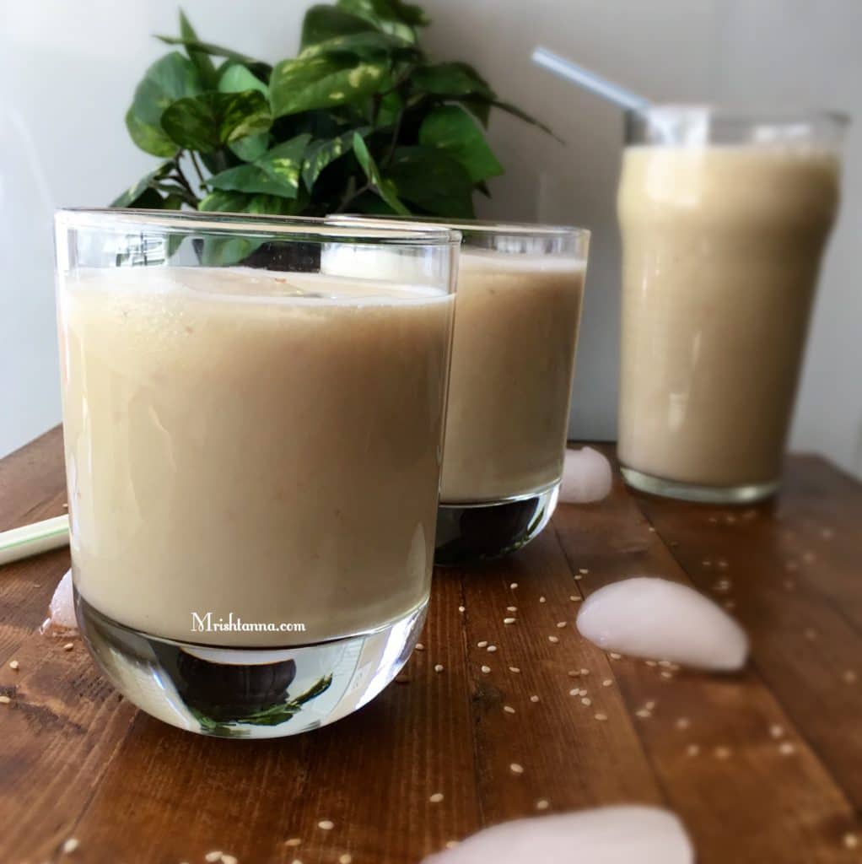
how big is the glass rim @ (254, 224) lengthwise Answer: Around 0.079 m long.
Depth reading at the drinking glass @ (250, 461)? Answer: The drinking glass @ (250, 461) sits about 0.254 m away.
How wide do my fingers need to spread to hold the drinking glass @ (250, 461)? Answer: Approximately 0.074 m.
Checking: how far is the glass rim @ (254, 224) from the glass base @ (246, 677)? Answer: I'd say 0.091 m.
